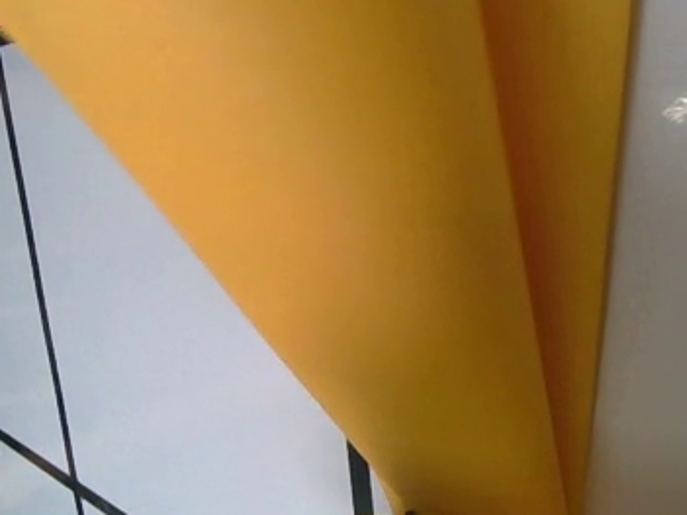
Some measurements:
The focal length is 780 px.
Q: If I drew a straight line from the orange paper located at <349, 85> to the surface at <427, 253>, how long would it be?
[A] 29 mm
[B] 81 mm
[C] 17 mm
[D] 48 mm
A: C
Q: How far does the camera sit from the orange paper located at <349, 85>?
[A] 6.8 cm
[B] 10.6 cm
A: A
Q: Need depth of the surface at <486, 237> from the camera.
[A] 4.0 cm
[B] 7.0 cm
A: B
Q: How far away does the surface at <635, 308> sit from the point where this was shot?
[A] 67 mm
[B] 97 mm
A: A
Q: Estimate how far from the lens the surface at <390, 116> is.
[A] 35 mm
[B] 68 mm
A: B
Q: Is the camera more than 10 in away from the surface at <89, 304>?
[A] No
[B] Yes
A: A
